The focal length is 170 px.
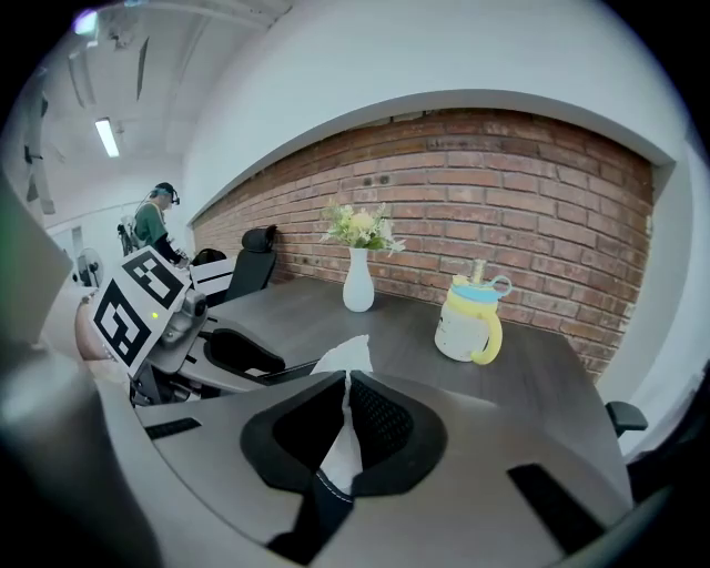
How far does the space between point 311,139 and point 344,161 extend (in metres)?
0.190

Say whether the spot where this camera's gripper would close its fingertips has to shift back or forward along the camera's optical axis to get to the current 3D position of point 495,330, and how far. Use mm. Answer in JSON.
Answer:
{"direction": "forward", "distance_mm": 124}

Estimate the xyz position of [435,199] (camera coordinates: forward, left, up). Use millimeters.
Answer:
(485, -276, 299)

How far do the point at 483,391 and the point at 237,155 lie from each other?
1.591m

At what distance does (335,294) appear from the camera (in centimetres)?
67.9

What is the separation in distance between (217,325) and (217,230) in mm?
2240

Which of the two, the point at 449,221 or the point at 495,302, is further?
the point at 449,221

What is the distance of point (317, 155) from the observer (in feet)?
2.188

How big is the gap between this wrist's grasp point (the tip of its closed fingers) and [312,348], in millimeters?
295

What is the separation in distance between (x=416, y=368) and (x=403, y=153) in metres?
0.670

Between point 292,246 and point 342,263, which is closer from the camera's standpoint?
point 342,263

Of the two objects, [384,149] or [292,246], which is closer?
[384,149]

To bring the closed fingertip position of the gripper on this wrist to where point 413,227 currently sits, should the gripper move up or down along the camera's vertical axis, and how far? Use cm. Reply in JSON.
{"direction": "up", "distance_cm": 27.0}

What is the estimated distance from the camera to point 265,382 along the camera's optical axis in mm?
140

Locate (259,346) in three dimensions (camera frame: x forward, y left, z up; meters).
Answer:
(0.185, 0.115, -0.071)

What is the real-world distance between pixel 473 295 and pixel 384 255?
413mm

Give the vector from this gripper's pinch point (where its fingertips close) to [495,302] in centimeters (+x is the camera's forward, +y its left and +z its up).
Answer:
(16.2, -28.7, 2.7)

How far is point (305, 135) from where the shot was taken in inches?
21.52

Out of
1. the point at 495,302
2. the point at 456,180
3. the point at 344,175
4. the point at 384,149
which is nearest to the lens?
the point at 495,302

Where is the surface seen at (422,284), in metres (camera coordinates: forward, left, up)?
(0.598, -0.261, 0.016)

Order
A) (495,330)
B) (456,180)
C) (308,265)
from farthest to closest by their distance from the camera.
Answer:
1. (308,265)
2. (456,180)
3. (495,330)

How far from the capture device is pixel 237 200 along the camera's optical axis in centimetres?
118.5

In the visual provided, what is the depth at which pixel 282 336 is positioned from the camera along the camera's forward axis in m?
0.414

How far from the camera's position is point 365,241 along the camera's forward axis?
0.445 metres

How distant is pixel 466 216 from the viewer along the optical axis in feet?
1.474

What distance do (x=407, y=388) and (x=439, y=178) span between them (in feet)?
2.026

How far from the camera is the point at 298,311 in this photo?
0.547 metres
